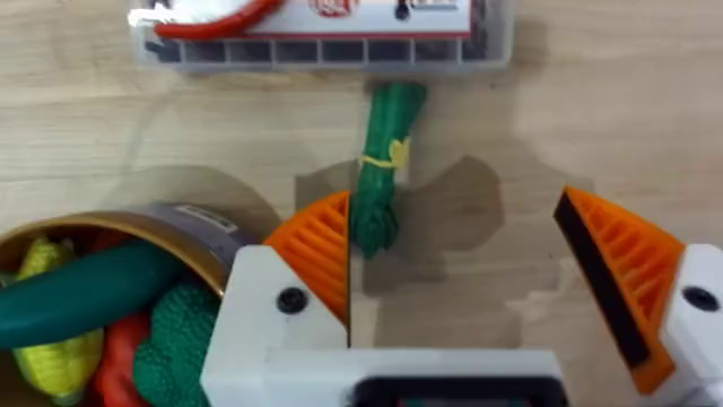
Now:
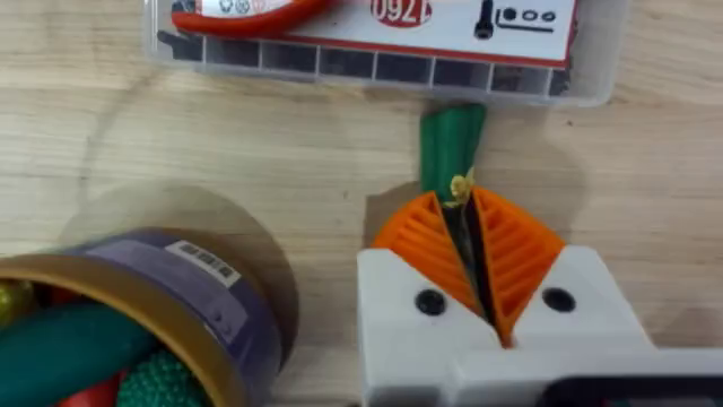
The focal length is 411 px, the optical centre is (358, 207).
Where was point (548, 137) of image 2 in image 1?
[475, 99]
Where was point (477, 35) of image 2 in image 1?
[397, 17]
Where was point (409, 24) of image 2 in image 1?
[342, 13]
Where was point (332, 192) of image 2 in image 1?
[303, 164]
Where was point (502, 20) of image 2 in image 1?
[415, 3]
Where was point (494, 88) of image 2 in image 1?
[417, 61]
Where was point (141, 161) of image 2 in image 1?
[142, 153]
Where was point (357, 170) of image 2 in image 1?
[321, 143]
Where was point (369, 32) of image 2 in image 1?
[311, 24]
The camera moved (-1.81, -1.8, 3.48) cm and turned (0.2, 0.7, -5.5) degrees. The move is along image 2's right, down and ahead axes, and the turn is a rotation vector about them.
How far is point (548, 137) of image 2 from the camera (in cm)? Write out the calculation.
In image 1: (475, 99)
Lens distortion: small
Without the rotation = (475, 99) rotated by (-0.2, -0.7, 5.5) degrees = (479, 112)
Shift in x = 479 - 548 = -69 px
Pixels from centre = 479 - 358 = 121 px
Depth = (focal length * move right - pixels from centre * move ahead) / shift = (411 * (-1.81) - 121 * 3.48) / (-69) = (-743.91 - 421.08) / (-69) = -1164.99 / (-69) = 16.9 cm
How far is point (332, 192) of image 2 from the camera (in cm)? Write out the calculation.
In image 1: (303, 164)
Lens distortion: small
Without the rotation = (303, 164) rotated by (-0.2, -0.7, 5.5) degrees = (302, 160)
Shift in y = 160 - 192 = -32 px
Pixels from centre = 160 - 207 = -47 px
Depth = (focal length * move down - pixels from centre * move ahead) / shift = (411 * (-1.8) - (-47) * 3.48) / (-32) = (-739.8 - (-163.56)) / (-32) = -576.24 / (-32) = 18.0 cm
